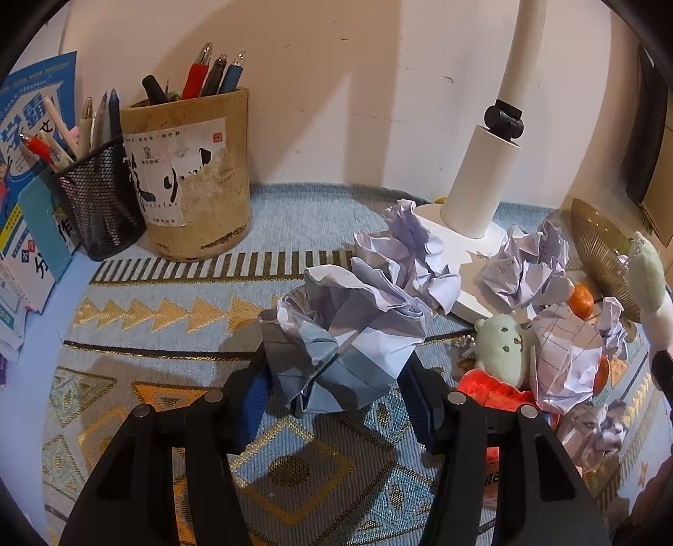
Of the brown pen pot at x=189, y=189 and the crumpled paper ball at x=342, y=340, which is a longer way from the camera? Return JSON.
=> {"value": "brown pen pot"}
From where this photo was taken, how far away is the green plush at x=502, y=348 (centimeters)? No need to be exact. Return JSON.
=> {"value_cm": 11}
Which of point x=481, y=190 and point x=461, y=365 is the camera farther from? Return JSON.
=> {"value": "point x=481, y=190"}
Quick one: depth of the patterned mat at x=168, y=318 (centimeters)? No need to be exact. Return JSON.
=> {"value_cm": 13}
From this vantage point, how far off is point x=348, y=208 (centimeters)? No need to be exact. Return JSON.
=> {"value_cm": 24}
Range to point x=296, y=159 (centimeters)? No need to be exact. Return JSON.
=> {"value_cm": 22}
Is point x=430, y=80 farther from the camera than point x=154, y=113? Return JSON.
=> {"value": true}
